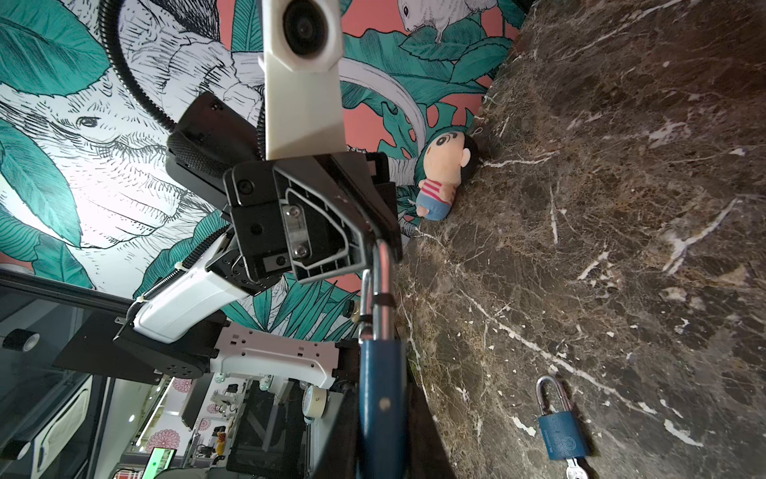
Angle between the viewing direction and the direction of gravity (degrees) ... 69°
